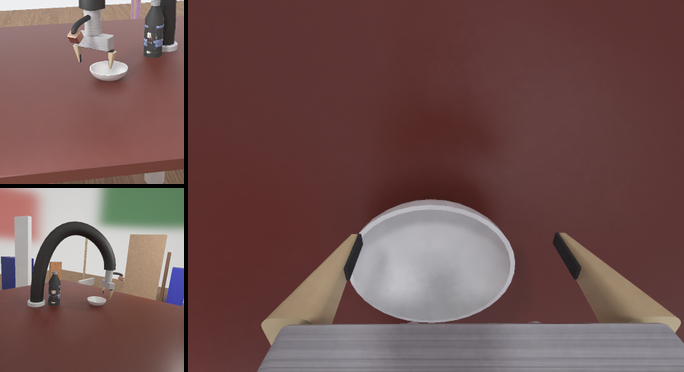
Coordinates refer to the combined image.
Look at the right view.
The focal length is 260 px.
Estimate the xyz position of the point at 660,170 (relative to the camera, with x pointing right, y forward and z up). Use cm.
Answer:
(14.8, 16.9, 1.0)

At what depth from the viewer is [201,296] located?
229 millimetres

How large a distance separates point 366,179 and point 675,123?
0.193 metres

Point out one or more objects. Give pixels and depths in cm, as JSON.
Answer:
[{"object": "bowl", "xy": [432, 262], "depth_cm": 20.4}]

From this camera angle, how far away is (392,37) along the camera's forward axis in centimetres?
12.9

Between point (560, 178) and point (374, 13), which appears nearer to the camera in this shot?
point (374, 13)

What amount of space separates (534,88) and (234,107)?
0.556ft

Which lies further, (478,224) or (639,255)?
(639,255)

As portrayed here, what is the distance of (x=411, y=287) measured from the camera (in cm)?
20.7

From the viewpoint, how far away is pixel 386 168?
0.545 feet

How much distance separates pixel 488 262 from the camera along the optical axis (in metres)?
0.191

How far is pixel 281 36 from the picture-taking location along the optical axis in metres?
0.128

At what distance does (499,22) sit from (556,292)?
21.9 centimetres

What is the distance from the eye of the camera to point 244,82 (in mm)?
139

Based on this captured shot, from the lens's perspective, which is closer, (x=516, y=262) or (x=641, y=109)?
(x=641, y=109)

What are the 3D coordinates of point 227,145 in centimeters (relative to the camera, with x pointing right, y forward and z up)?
(-12.8, 15.7, 2.5)

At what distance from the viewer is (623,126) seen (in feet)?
0.502

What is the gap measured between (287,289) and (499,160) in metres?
0.211
